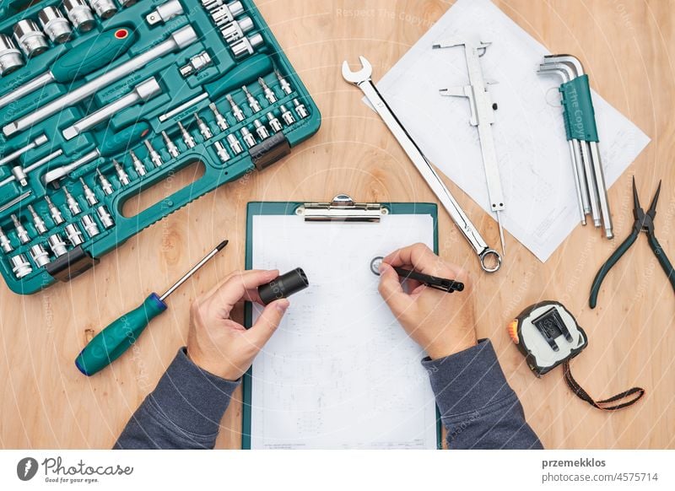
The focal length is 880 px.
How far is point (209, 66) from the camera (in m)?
0.982
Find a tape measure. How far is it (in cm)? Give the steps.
Position in the image: (559, 348)
Endpoints: (521, 314), (627, 407)
Apparent span = √((627 − 521)² + (407 − 314)²) = 141 px
True span ≈ 15.9 cm
Depth = focal length × true span / apparent span = 880 × 15.9 / 141 = 99.2 cm
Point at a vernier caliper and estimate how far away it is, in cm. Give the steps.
Position in the image: (480, 116)
Endpoints: (463, 37), (504, 253)
Apparent span = √((504 − 463)² + (253 − 37)²) = 220 px
True span ≈ 25.6 cm
Depth = focal length × true span / apparent span = 880 × 25.6 / 220 = 102.4 cm
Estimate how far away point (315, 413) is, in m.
0.998
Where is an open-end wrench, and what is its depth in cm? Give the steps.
Position in the image: (422, 164)
Endpoints: (346, 62), (496, 269)
Apparent span = √((496 − 346)² + (269 − 62)²) = 256 px
True span ≈ 29.6 cm
Depth = focal length × true span / apparent span = 880 × 29.6 / 256 = 101.8 cm
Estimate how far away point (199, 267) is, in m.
0.997
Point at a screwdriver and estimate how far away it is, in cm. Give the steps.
Position in the image: (129, 326)
Endpoints: (80, 370), (227, 242)
Apparent span = √((227 − 80)² + (370 − 242)²) = 195 px
True span ≈ 21.6 cm
Depth = focal length × true span / apparent span = 880 × 21.6 / 195 = 97.5 cm
